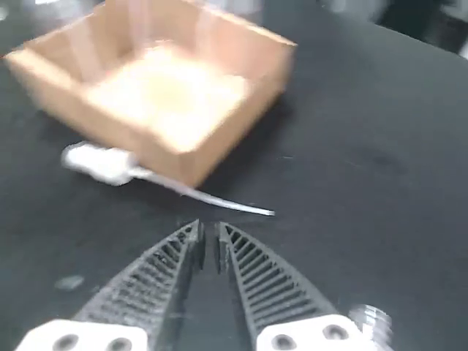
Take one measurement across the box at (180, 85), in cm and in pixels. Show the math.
Actual size ≈ 18.2 cm
Edges: (64, 27), (254, 122)
Size in the image = √((254 − 64)² + (122 − 27)²) = 212 px
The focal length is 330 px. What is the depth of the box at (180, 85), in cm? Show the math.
Distance = focal length × actual size ÷ size in the image = 330 × 18.2 ÷ 212 = 28.3 cm
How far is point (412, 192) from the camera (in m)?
0.251
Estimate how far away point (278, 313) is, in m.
0.085
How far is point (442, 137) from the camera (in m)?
0.282
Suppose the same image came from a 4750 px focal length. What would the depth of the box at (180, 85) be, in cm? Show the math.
Distance = focal length × actual size ÷ size in the image = 4750 × 18.2 ÷ 212 = 407.8 cm
